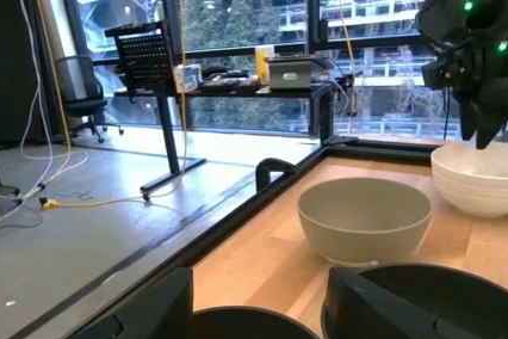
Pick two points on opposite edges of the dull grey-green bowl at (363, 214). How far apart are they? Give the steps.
Actual size ≈ 12.8 cm
Opposite edges: (302, 222), (428, 222)
Size in the image = 428 - 302 = 126 px
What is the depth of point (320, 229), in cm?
41.5
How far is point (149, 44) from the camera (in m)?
2.244
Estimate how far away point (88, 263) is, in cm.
213.5
